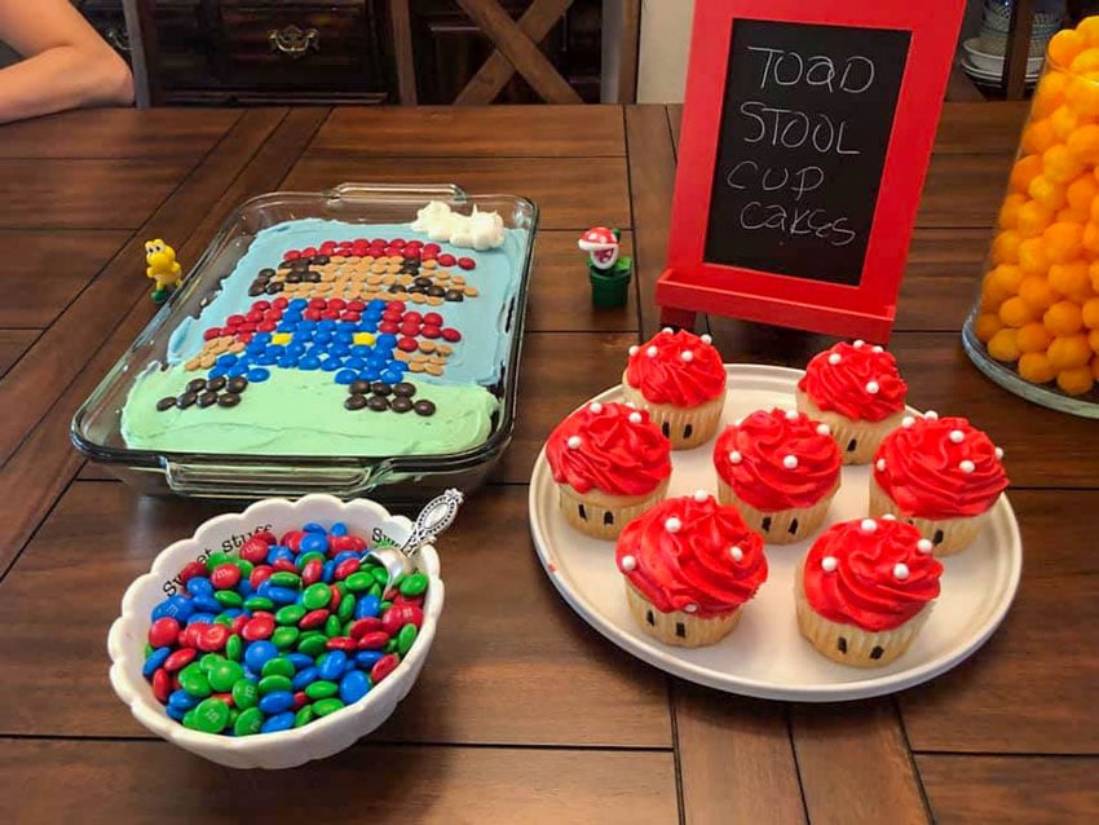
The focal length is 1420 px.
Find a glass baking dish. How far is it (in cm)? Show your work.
Position in the image: (303, 467)
Edges: (93, 459), (532, 261)
Span in the image = sqrt((532 - 93)^2 + (459 - 261)^2) = 482 px
Physical span: about 30.4 cm
Distance = focal length * physical span / span in the image = 1420 * 30.4 / 482 = 89.6 cm
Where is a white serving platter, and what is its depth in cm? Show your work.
Position in the image: (771, 609)
Edges: (534, 543), (1000, 621)
Span in the image = sqrt((1000 - 534)^2 + (621 - 543)^2) = 472 px
Physical span: about 26.9 cm
Distance = focal length * physical span / span in the image = 1420 * 26.9 / 472 = 80.9 cm
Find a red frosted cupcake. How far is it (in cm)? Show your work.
Position in the image: (689, 569)
Edges: (678, 645), (702, 490)
Span in the image = sqrt((702 - 678)^2 + (645 - 490)^2) = 157 px
Physical span: about 8.5 cm
Distance = focal length * physical span / span in the image = 1420 * 8.5 / 157 = 76.9 cm
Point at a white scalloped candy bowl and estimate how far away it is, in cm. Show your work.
Position in the image: (294, 739)
Edges: (118, 695), (438, 573)
Span in the image = sqrt((438 - 118)^2 + (695 - 573)^2) = 342 px
Physical span: about 17.4 cm
Distance = focal length * physical span / span in the image = 1420 * 17.4 / 342 = 72.2 cm
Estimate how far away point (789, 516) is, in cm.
85.1
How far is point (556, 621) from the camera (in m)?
0.817
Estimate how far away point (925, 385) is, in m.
1.000
